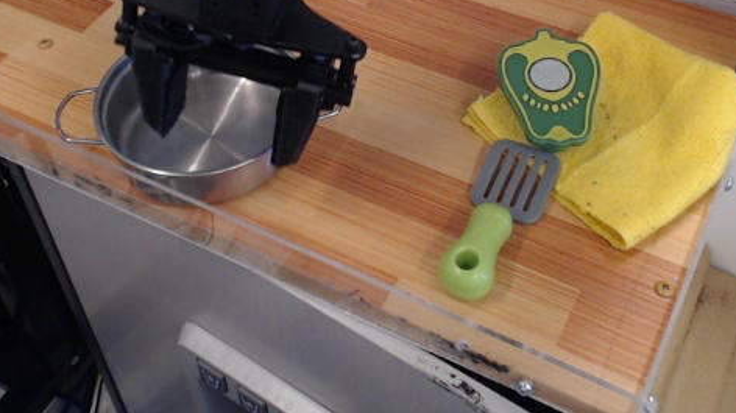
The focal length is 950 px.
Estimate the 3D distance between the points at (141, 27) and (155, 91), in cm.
2.8
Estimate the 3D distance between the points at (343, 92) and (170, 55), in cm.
7.2
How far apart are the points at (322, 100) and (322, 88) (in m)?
0.006
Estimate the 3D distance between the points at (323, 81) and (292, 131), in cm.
2.8
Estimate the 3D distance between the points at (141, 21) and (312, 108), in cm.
8.1
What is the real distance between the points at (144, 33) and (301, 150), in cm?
8.1
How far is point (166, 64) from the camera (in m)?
0.382
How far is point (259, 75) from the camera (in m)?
0.388
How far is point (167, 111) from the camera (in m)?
0.406
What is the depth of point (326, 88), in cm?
38.5
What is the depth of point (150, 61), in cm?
38.2
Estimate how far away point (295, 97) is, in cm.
37.9
